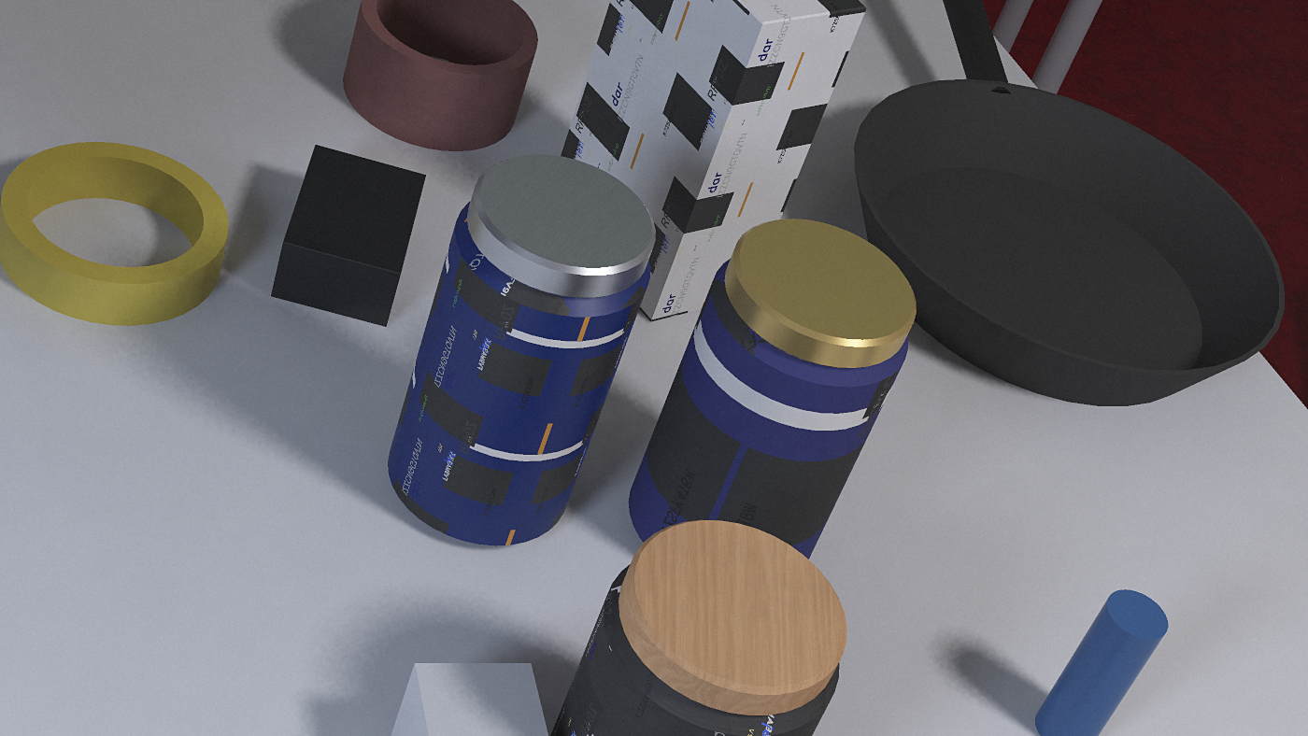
How much more distant from the viewpoint is the spot at 1289,292 than the pan at 1059,236?
Answer: Approximately 129.3 centimeters
In the actual world, the pan at 1059,236 is how far from the jar at 520,348?
Answer: Approximately 46.5 centimeters
What distance is the cylinder at 1103,666 from the camera at?
Answer: Approximately 88.1 centimeters
The jar at 520,348 — depth?
Answer: Approximately 83.0 centimeters
Depth of the spot at 1130,109 from the viewer?
Answer: Approximately 270.4 centimeters
What's the distance from my viewpoint to the spot at 645,317?
Answer: Approximately 105.1 centimeters
